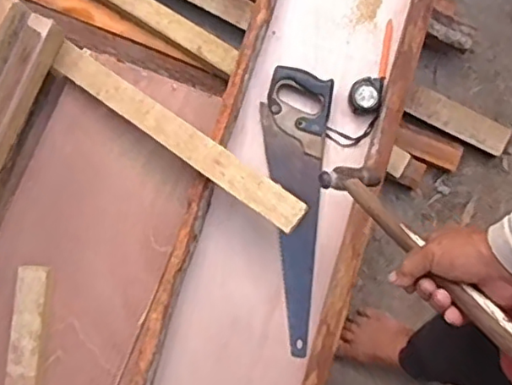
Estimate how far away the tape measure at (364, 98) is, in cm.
108.3
